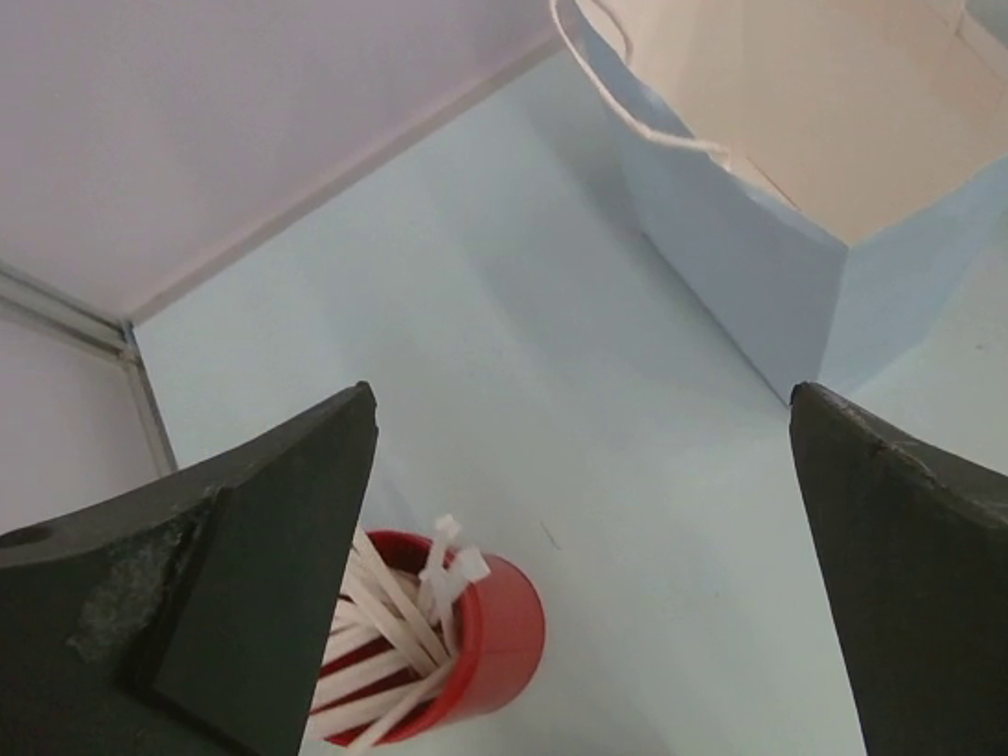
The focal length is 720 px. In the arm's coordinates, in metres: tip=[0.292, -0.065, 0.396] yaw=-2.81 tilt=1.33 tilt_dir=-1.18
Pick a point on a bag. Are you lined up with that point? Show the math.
Bag: pixel (828, 131)
Spot straight below the gripper: (710, 580)
Gap right in the image ≈ 0.103 m
Gap up in the image ≈ 0.255 m
Image right, in the arm's axes = (cos(yaw), sin(yaw)) = (cos(-2.81), sin(-2.81)) = (-0.946, -0.326)
Image up, in the arm's axes = (-sin(yaw), cos(yaw)) = (0.326, -0.946)
Move = gap right × image right + gap up × image up = 0.103 × (-0.946, -0.326) + 0.255 × (0.326, -0.946) = (-0.014, -0.275) m
Goal = tip + move = (0.292, -0.065) + (-0.014, -0.275) = (0.278, -0.340) m
Distance to move = √((-0.014)² + (-0.275)²) = 0.275 m
Lined up (within 0.02 m)? 0.275 ≥ 0.02, so no
